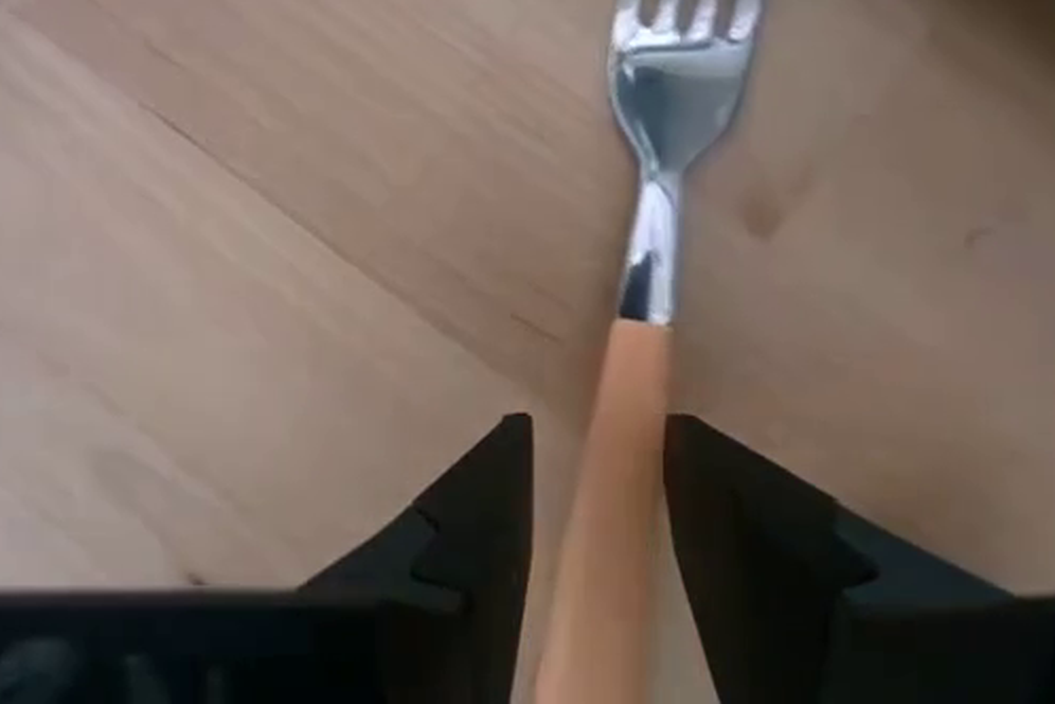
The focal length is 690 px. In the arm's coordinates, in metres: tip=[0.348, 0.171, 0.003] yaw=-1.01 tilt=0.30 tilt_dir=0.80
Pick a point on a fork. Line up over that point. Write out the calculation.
Fork: at (678, 56)
Where the gripper would land: (607, 426)
Offset right in the picture ≈ 0.012 m
Offset up in the picture ≈ 0.062 m
Picture right, in the arm's axes = (cos(yaw), sin(yaw)) = (cos(-1.01), sin(-1.01)) = (0.532, -0.847)
Picture up, in the arm's axes = (-sin(yaw), cos(yaw)) = (0.847, 0.532)
Move = offset right × picture right + offset up × picture up = 0.012 × (0.532, -0.847) + 0.062 × (0.847, 0.532) = (0.059, 0.023) m
Target = tip + move = (0.348, 0.171) + (0.059, 0.023) = (0.407, 0.194) m
Distance to move = √(0.059² + 0.023²) = 0.063 m
Already lined up (within 0.02 m)? 0.063 ≥ 0.02, so no
